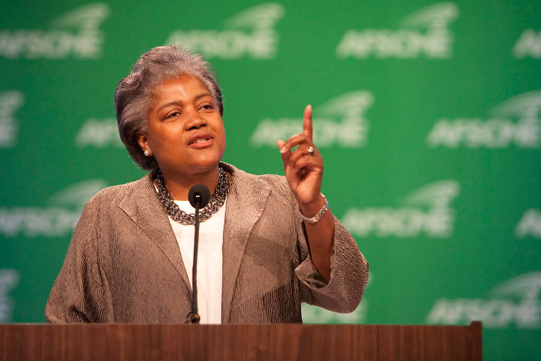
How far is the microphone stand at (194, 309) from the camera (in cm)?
717.1
